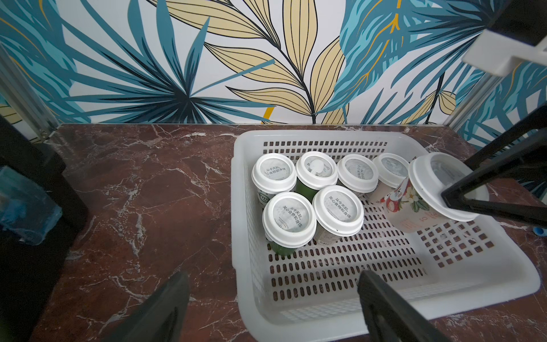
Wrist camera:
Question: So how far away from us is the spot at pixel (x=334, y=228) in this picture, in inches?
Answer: 10.1

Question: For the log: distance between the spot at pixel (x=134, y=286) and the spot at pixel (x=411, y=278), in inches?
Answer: 15.8

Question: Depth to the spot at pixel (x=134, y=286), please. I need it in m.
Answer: 0.250

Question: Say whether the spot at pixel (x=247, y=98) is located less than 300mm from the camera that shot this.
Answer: No.

